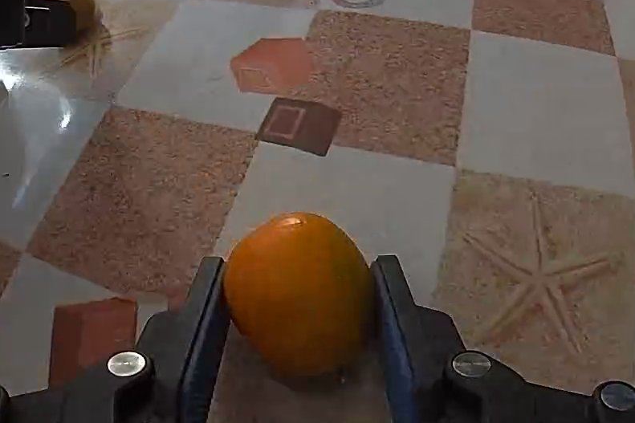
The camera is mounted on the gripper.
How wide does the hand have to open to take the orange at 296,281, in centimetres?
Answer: 3.1 centimetres
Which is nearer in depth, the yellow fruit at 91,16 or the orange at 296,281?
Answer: the orange
